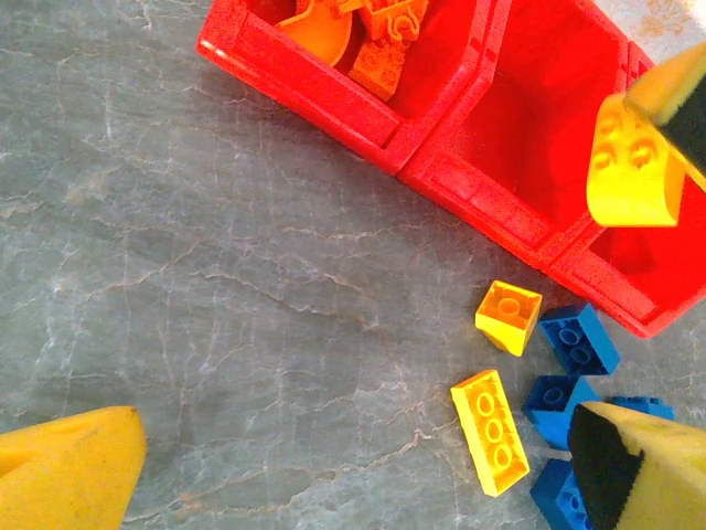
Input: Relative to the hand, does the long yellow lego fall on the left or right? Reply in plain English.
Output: The long yellow lego? right.
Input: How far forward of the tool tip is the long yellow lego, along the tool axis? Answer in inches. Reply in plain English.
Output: Roughly 4.8 inches.
